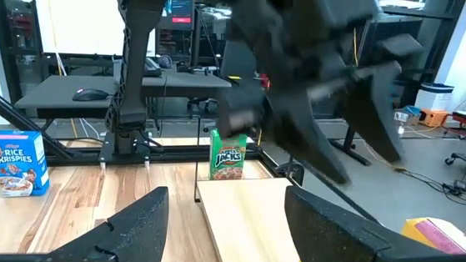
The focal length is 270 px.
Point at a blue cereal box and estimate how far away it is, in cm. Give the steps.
Location: (17, 146)
Edges: (14, 130), (25, 195)
Size in pixels = √((25 − 14)² + (195 − 130)²) = 66 px
True size ≈ 13.0 cm
Depth = focal length × true size / size in pixels = 270 × 13.0 / 66 = 53.2 cm
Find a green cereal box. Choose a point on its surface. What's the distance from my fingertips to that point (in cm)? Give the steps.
Where the fingertips would meet: pixel (230, 196), depth ≈ 10.9 cm
Green cereal box: pixel (227, 148), depth ≈ 60.1 cm
Ahead = object depth − fingertip depth = 60.1 − 10.9 = 49.2 cm
Right of the fingertips ≈ 4.2 cm
Down from the fingertips ≈ -2.2 cm
Distance = √(ahead² + right² + down²) = √(49.2² + 4.2² + (-2.2)²) = 49.4 cm
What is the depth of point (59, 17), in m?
2.653
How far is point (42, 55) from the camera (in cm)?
291.8
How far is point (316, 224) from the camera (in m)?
0.082
